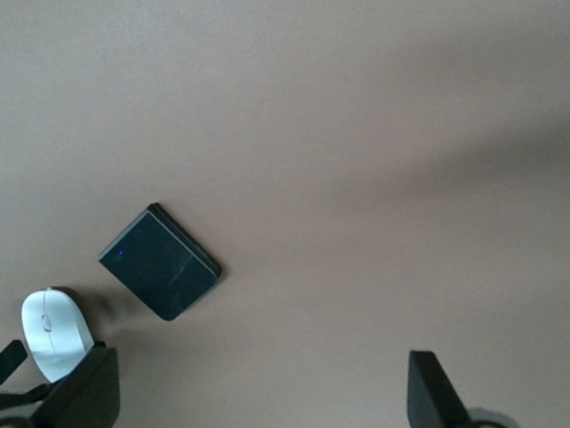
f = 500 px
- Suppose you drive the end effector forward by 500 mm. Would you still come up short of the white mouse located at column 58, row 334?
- no
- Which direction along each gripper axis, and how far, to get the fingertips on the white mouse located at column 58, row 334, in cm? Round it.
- 21 cm to the left, then 11 cm down, then 27 cm forward
